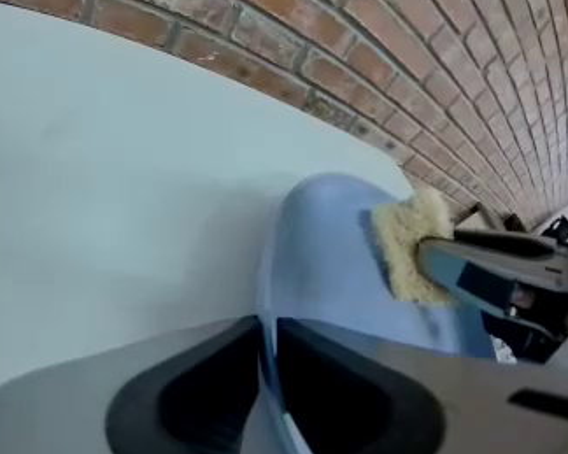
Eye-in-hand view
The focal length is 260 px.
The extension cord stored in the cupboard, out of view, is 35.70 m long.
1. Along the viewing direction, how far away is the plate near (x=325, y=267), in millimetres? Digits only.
176
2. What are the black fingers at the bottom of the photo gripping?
A blue plate or shallow dish
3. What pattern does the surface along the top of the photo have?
Rows of reddish-brown bricks
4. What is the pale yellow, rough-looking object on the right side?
A sponge
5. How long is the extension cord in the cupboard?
35.70 m
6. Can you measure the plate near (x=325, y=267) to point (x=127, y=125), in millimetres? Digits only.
172
